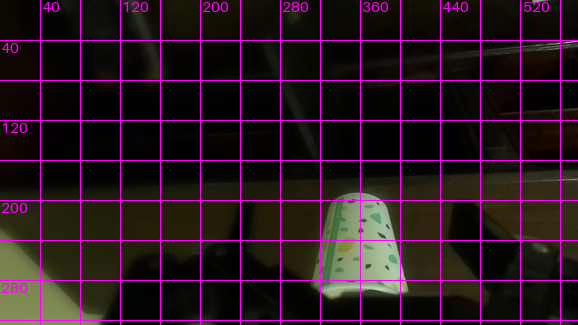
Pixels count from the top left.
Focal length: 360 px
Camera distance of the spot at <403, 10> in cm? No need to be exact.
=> 48
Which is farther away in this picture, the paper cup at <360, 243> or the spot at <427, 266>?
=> spot at <427, 266>
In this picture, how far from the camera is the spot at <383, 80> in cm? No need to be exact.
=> 54
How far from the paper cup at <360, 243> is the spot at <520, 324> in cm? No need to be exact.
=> 22
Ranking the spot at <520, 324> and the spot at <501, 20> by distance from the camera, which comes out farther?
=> spot at <501, 20>
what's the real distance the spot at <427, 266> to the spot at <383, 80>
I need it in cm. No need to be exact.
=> 28
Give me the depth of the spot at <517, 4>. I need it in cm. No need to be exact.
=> 46
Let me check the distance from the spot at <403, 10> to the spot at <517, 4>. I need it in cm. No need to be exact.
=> 14
